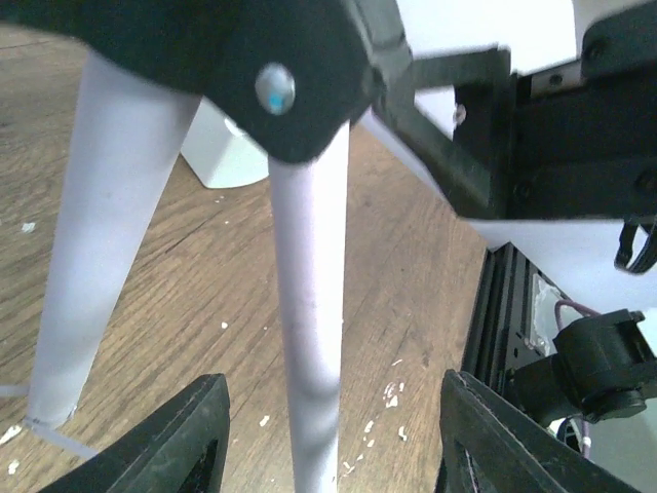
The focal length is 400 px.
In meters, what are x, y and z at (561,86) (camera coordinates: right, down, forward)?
(0.088, -0.063, 0.153)

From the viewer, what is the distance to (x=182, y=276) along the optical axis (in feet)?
1.050

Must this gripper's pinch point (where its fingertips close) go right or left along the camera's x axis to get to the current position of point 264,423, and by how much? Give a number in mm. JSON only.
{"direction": "left", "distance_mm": 50}

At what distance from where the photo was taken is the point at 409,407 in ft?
1.226

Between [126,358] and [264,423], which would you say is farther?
[264,423]

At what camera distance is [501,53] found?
151mm

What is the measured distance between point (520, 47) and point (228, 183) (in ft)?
1.486

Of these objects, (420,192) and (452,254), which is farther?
(420,192)

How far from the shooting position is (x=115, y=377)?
254 millimetres

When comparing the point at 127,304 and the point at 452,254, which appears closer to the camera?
the point at 127,304

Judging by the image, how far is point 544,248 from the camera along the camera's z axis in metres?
0.690

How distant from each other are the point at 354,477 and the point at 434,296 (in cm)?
24.7

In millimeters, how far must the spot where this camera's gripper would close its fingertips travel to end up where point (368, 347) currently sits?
300

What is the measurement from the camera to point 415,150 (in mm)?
126

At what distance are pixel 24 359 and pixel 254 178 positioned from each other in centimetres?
25.4

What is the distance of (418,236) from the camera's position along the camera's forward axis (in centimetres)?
55.2

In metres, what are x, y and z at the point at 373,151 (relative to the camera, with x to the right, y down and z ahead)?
(0.062, -0.150, 0.614)

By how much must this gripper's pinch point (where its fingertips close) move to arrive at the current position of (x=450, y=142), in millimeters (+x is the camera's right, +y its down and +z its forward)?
(38, -70, 37)

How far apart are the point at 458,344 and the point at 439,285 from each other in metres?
0.081

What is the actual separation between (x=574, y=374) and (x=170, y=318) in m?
0.373

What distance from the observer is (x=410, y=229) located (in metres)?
0.550

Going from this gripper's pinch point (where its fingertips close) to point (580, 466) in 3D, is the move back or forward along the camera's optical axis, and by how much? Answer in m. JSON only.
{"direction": "back", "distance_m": 0.041}

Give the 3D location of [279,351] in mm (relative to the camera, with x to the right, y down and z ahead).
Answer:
(-44, 84, 331)

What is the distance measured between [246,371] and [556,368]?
318mm

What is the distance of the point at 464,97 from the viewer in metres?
0.157

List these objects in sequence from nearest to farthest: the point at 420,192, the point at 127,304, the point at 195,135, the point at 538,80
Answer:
the point at 538,80, the point at 127,304, the point at 195,135, the point at 420,192

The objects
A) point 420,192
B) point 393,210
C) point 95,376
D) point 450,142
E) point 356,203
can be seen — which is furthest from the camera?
point 420,192
